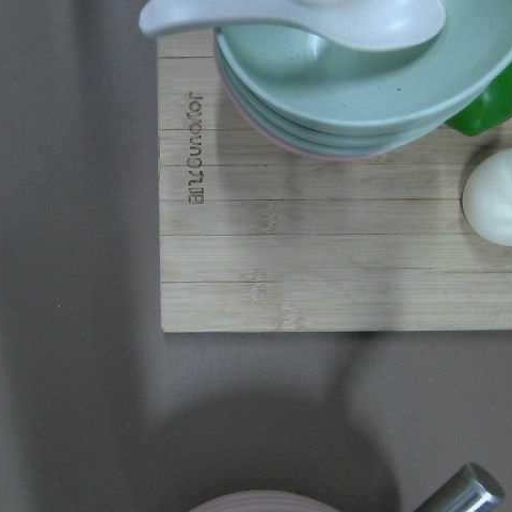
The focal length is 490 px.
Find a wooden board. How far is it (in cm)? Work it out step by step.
Pixel: (280, 240)
Edge pixels: (159, 181), (464, 181)
Span in pixels = 464 - 159 = 305 px
Actual span ≈ 19.9 cm
Depth = focal length * actual span / span in pixels = 490 * 19.9 / 305 = 32.0 cm
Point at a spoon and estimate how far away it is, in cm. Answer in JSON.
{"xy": [370, 26], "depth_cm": 24.6}
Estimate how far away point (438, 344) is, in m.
0.335
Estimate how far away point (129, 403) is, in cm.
34.2
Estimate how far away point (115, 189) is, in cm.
33.2
